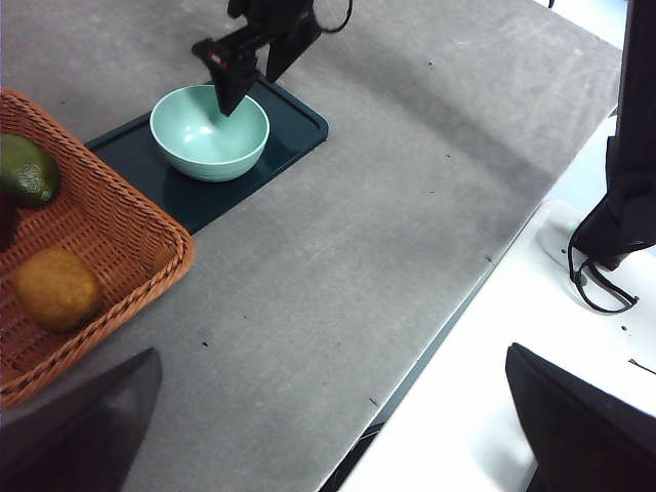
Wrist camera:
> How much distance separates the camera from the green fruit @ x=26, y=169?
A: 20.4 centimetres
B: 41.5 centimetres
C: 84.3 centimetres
B
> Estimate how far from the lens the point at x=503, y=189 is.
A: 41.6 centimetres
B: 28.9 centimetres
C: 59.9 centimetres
C
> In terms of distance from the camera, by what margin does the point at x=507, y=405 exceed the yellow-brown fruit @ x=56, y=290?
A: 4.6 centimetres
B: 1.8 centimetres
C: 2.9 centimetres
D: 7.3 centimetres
D
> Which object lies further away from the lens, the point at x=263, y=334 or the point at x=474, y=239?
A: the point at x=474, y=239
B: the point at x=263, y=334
A
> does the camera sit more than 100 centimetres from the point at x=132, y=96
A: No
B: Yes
A
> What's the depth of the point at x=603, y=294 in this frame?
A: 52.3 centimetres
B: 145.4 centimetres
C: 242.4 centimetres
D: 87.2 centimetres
A
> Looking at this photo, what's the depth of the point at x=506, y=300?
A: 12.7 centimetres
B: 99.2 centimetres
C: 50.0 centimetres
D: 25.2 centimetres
C
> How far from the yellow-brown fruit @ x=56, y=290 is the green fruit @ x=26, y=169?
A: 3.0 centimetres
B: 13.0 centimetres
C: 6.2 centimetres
B
